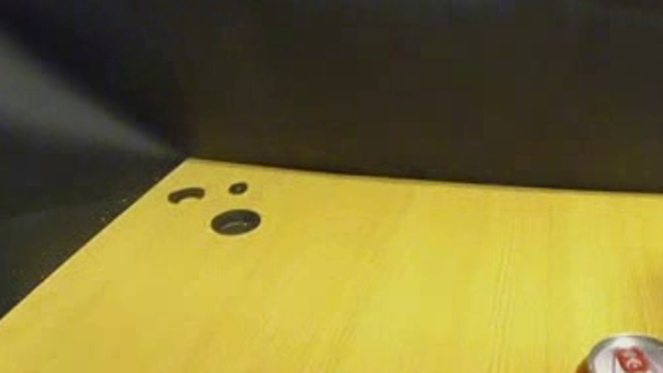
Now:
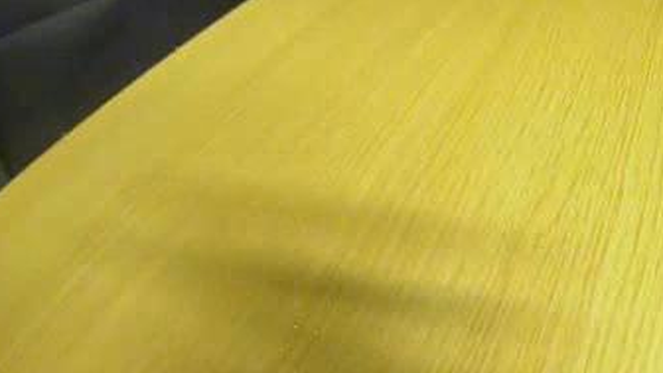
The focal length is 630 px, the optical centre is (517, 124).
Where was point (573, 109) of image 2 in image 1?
[272, 330]
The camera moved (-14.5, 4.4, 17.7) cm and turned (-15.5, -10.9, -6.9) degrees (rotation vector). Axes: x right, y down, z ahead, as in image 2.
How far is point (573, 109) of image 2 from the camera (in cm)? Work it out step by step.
Match in image 1: (272, 330)
Lens distortion: too large to triangulate
Estimated depth ≈ 33.2 cm
